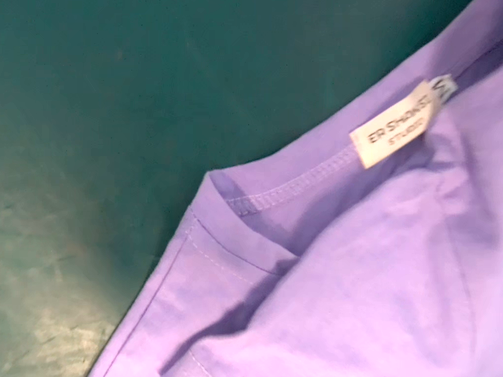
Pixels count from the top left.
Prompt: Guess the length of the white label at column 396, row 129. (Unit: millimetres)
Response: Roughly 50mm.

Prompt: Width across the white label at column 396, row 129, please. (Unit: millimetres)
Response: That'd be about 16mm.

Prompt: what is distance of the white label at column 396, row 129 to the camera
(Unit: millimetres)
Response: It's about 140mm away.

